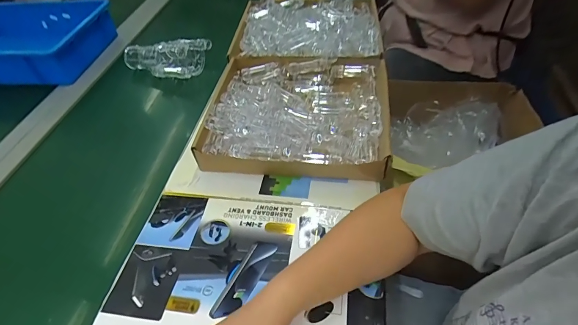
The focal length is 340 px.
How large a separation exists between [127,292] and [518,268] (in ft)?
1.39

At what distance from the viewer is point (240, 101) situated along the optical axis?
1.919ft

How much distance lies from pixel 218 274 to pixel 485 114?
64.5 cm

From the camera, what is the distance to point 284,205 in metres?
0.50

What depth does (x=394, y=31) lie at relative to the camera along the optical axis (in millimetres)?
931

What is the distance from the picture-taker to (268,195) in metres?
0.52

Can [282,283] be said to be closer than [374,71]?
Yes

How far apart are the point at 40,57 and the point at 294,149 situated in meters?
0.62

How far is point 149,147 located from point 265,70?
2.787 ft

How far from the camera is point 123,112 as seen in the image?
119.1 cm

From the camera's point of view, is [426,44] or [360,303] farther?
[426,44]

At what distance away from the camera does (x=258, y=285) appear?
42.0 cm

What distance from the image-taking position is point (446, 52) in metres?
0.86

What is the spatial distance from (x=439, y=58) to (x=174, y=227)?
30.15 inches

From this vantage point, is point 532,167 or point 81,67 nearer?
point 532,167

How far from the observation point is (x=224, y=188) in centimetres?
52.5

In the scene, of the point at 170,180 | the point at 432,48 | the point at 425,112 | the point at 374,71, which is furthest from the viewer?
the point at 432,48

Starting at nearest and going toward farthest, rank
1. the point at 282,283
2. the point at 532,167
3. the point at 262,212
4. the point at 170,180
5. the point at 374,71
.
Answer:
the point at 532,167 < the point at 282,283 < the point at 262,212 < the point at 170,180 < the point at 374,71

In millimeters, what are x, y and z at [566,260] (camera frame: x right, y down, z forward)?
(190, 67, 230)

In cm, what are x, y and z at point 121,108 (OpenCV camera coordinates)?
(-58.7, -18.7, 117.7)

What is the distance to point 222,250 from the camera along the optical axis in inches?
18.00

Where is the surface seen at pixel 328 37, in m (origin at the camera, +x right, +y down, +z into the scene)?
(0.083, -0.258, 0.696)

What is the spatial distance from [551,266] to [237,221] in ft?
1.19
